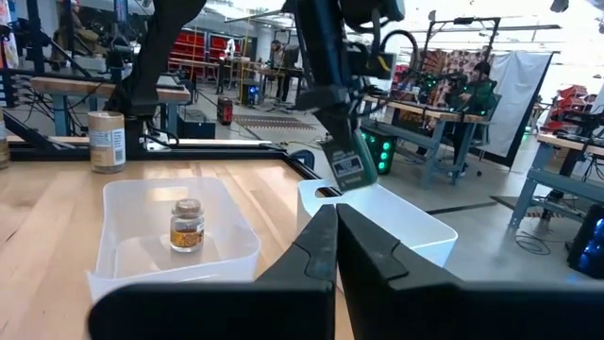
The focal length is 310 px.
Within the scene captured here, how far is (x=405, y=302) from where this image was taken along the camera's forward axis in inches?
2.11

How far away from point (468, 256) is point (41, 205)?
2307 millimetres

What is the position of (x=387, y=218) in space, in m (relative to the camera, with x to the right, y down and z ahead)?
(0.134, 0.075, 0.478)

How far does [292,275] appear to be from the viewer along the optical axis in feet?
0.20

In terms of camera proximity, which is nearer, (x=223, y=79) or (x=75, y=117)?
(x=75, y=117)

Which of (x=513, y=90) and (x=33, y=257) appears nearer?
(x=33, y=257)

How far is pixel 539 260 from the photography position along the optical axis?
2.17m

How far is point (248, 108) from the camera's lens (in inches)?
200.81

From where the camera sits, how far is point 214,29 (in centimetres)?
460.1

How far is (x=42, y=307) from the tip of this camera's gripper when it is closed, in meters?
0.32

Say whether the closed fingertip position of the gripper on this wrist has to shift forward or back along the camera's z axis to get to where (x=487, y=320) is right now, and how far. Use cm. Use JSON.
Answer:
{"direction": "back", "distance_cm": 7.4}

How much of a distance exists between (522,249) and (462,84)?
1.84 meters

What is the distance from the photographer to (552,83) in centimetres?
397.2

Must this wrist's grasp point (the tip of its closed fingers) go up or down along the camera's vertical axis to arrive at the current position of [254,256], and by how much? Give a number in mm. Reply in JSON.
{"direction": "down", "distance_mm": 61}

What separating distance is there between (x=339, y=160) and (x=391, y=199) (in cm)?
10.3

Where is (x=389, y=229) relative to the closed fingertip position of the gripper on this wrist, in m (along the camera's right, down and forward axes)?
(0.125, 0.073, 0.364)

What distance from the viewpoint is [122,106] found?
629 mm

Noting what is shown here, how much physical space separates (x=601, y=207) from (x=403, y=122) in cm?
198.6

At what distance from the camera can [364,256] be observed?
0.236ft

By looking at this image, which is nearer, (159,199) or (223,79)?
(159,199)

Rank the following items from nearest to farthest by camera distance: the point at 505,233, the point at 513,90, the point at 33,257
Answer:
the point at 33,257, the point at 505,233, the point at 513,90

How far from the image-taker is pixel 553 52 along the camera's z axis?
385.5 cm

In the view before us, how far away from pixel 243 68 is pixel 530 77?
13.315 ft

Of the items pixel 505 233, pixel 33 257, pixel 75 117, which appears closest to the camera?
pixel 33 257

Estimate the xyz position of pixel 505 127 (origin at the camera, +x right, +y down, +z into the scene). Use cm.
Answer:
(286.8, -59.9, 426.5)

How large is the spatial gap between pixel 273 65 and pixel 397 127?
8.117ft

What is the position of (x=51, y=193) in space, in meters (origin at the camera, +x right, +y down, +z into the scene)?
(-0.403, 0.036, 0.488)
